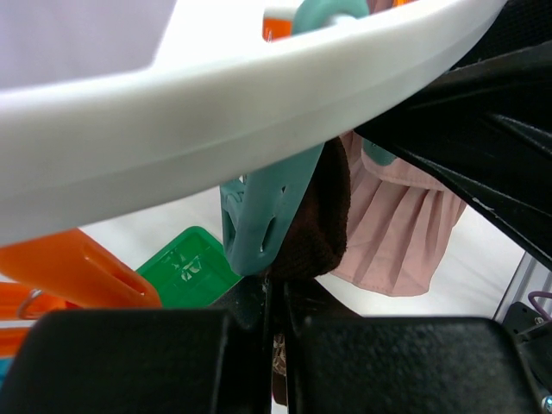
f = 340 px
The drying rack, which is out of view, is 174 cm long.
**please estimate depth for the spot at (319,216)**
around 10 cm

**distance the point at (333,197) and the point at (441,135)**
around 3 cm

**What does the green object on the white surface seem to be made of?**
Plastic

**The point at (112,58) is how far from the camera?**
around 60 cm

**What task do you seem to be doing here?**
You seem to be handling clothes or other fabric items near a plastic clothes hanger with clips.

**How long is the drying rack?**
174 cm

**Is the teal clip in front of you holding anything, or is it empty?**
It appears to be holding a dark brown piece of fabric.

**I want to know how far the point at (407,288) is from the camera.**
around 30 cm

